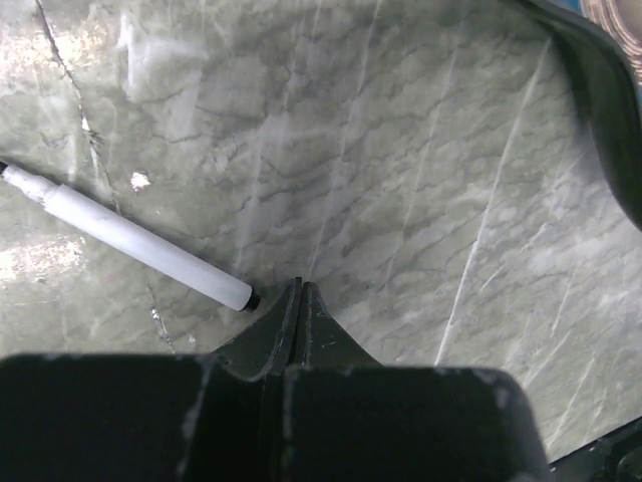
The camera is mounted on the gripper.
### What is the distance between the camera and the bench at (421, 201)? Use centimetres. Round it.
16

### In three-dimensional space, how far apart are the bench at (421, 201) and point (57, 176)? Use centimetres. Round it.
13

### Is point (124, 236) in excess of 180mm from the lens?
no

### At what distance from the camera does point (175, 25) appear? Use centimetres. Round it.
11

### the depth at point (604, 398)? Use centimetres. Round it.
27

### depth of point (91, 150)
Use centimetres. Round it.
11

